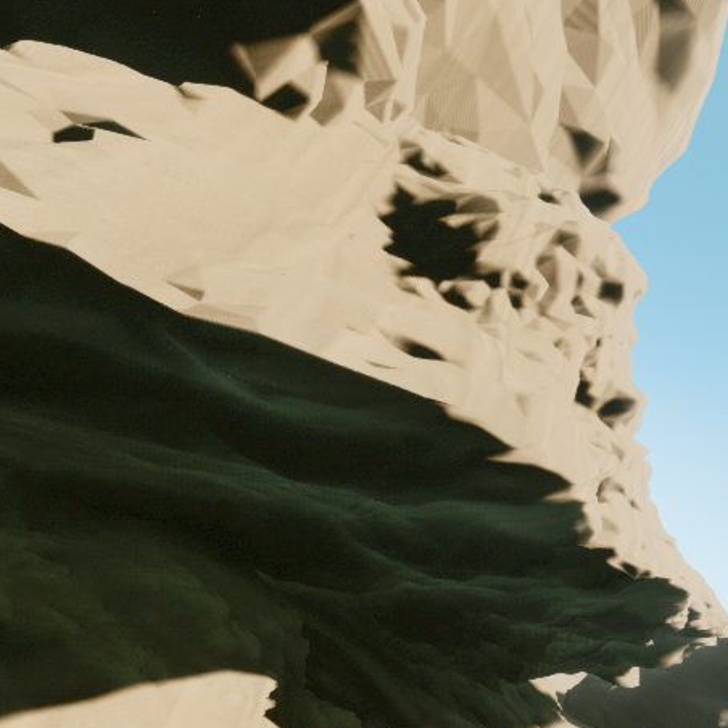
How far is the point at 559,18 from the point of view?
1791 cm

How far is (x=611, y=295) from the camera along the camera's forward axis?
11.4 meters

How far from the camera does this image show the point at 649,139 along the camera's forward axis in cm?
2213

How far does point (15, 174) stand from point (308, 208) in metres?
4.95

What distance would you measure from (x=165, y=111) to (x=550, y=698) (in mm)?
31318

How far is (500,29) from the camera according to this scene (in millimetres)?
15394

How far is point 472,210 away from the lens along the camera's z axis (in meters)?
10.2

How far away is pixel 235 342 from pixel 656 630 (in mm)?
17615

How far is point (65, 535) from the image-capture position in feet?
39.0

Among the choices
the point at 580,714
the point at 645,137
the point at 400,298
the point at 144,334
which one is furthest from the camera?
the point at 580,714

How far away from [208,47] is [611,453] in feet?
33.2

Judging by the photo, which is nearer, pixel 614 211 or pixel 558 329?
pixel 558 329

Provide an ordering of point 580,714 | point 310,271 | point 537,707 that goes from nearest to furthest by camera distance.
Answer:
point 310,271, point 537,707, point 580,714

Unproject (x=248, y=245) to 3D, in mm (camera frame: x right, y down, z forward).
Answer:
(-1244, -1304, 6035)

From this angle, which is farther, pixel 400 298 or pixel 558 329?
pixel 558 329

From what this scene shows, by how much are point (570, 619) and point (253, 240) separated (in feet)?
49.0

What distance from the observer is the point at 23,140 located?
479 cm

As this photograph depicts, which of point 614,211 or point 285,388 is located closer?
point 285,388

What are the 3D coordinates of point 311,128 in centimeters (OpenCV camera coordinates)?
(-89, -430, 990)

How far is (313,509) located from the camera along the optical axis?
40.0ft

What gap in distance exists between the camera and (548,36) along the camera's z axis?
17002 millimetres

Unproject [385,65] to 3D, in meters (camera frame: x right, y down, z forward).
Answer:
(0.46, -5.41, 9.71)

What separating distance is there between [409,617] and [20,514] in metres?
11.5
